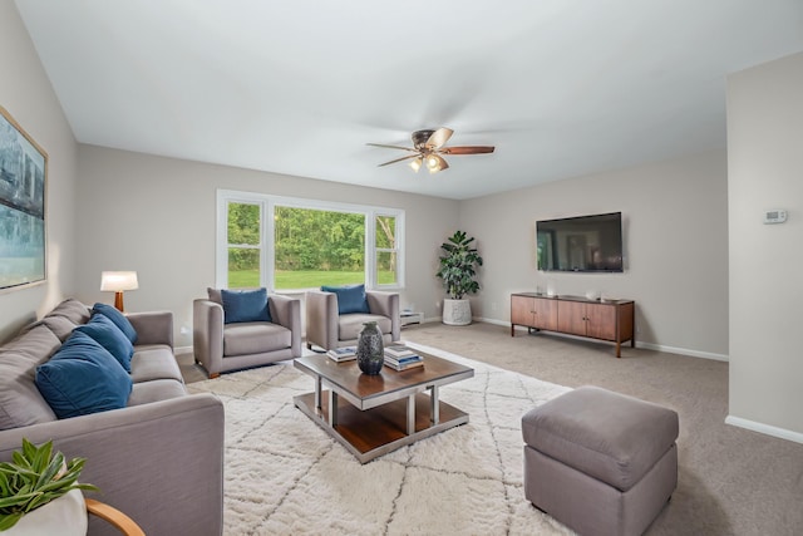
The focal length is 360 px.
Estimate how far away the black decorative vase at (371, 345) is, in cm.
239.8
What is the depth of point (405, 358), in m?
2.59
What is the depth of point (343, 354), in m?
2.74
